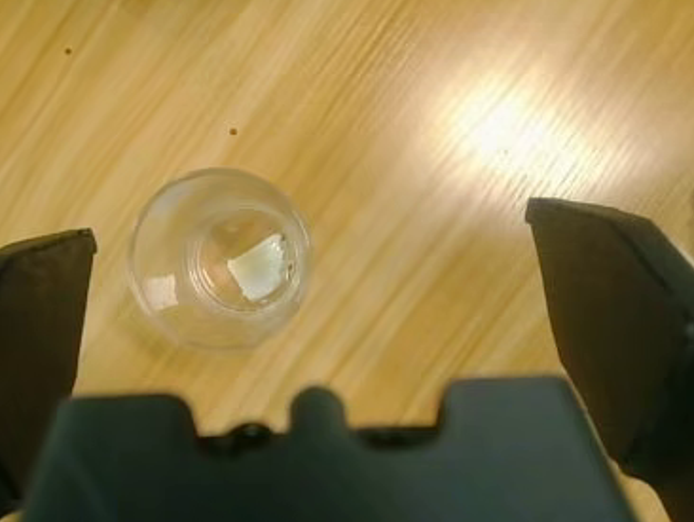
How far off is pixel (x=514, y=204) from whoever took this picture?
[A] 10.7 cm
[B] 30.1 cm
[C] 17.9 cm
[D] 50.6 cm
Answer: B
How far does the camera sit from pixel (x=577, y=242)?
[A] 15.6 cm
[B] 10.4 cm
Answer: B
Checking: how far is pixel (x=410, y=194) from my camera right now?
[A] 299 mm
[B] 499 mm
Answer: A
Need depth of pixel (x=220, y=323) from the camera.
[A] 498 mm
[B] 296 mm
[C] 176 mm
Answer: B
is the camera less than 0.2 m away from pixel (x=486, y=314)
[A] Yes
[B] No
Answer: B
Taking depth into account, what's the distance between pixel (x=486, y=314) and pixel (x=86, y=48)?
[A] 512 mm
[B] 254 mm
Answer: B
